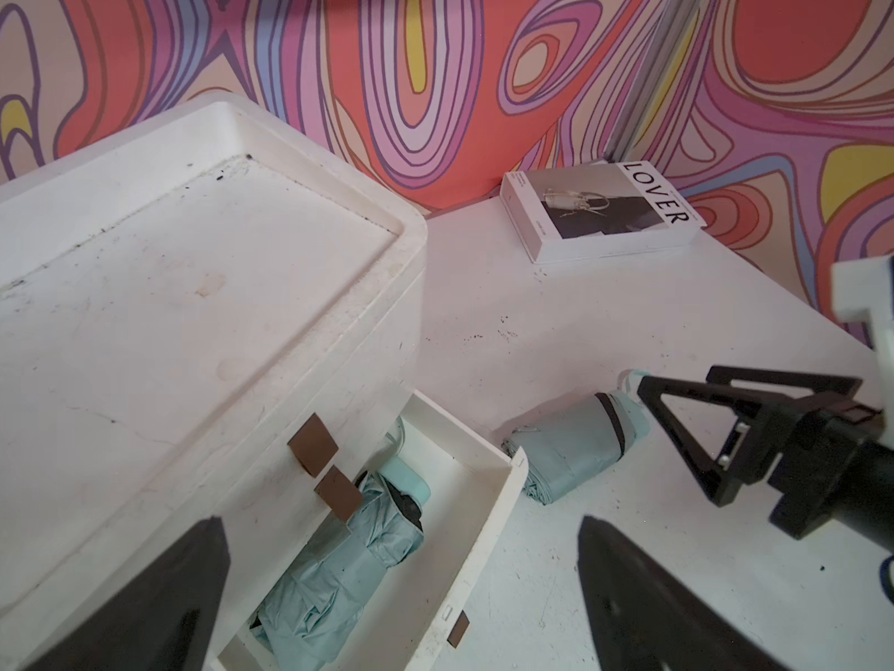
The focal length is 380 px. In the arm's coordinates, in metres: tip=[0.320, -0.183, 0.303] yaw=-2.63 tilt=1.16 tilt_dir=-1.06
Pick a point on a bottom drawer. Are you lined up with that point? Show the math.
Bottom drawer: at (413, 609)
Going straight down, the gripper lands at: (397, 624)
Offset right in the image ≈ 0.013 m
Offset up in the image ≈ 0.010 m
Image right, in the arm's axes = (cos(yaw), sin(yaw)) = (cos(-2.63), sin(-2.63)) = (-0.872, -0.490)
Image up, in the arm's axes = (-sin(yaw), cos(yaw)) = (0.490, -0.872)
Move = offset right × image right + offset up × image up = 0.013 × (-0.872, -0.490) + 0.010 × (0.490, -0.872) = (-0.006, -0.015) m
Target = tip + move = (0.320, -0.183) + (-0.006, -0.015) = (0.314, -0.198) m
Distance to move = √((-0.006)² + (-0.015)²) = 0.016 m
Lined up (within 0.02 m)? 0.016 < 0.02, so yes
